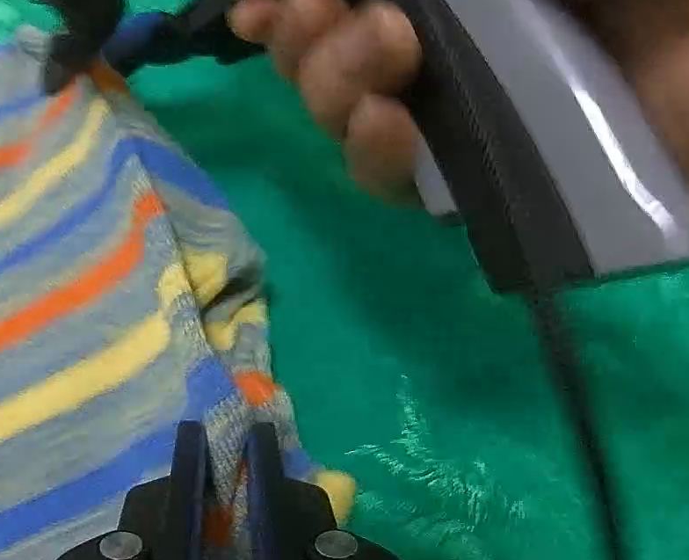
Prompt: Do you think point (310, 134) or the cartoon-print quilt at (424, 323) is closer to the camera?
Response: Not found.

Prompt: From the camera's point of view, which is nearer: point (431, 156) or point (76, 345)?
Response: Point (431, 156).

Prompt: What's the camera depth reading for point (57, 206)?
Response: 17.7 cm.

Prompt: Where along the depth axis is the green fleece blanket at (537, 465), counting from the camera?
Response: 16.4 cm.

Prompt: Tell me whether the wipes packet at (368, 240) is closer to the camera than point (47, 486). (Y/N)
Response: Not in view.

